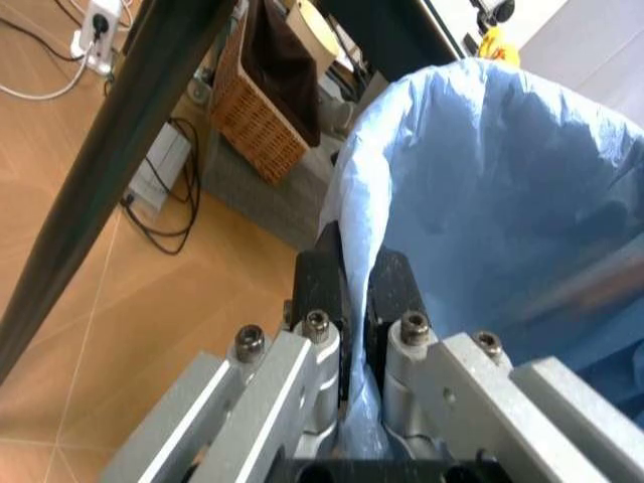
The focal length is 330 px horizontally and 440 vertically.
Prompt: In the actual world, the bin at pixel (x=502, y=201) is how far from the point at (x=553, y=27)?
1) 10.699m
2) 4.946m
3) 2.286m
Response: 3

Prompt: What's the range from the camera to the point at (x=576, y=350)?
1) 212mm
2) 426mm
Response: 1

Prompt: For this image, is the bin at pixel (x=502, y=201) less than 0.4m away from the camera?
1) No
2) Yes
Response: 2

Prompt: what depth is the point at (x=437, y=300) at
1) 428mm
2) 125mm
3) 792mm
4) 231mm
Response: 4

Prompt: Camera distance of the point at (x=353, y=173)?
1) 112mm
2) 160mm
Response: 1

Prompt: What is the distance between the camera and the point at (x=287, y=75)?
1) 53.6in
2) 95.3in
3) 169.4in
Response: 1

